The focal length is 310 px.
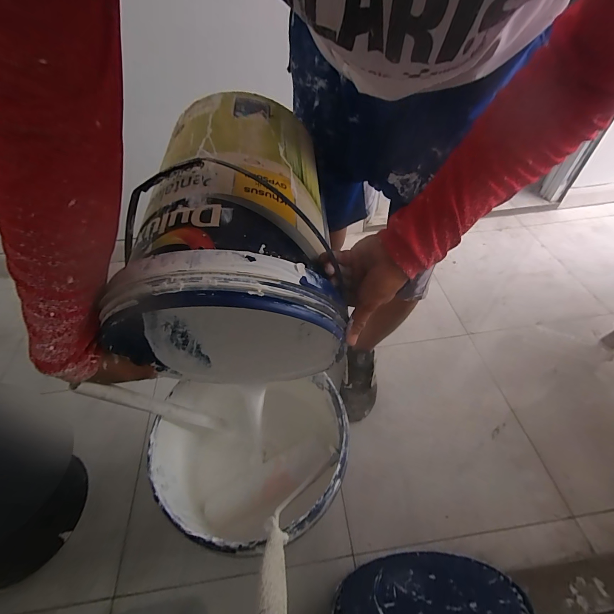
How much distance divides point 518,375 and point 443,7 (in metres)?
0.994

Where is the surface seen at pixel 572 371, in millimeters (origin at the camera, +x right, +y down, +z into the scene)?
(806, 195, 933)

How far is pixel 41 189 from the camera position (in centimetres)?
22.0

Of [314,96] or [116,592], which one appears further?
[116,592]

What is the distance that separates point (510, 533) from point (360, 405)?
41.3 cm

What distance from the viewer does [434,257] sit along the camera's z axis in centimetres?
33.4

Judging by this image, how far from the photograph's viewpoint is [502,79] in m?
0.370

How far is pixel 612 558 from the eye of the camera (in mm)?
662

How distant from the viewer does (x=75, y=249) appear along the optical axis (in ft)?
0.855

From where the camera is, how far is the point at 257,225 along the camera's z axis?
34.1 cm

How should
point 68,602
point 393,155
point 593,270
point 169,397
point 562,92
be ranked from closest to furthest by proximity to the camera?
point 562,92, point 393,155, point 169,397, point 68,602, point 593,270

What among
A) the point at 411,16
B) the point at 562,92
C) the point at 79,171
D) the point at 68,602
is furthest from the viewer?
the point at 68,602

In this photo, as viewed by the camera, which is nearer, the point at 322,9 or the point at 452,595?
the point at 322,9

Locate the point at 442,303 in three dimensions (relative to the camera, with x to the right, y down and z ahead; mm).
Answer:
(470, -11, 1072)

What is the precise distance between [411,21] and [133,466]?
3.198 feet

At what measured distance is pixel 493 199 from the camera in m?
0.307

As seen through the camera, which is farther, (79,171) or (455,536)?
(455,536)

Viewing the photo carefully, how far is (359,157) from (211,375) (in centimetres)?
44.9

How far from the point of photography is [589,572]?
0.621 meters

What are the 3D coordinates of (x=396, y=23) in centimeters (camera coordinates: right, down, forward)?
(5.7, -18.1, 19.6)

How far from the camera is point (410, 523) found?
2.313 feet

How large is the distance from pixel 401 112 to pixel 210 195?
0.303m

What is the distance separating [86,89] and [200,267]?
14.3 centimetres
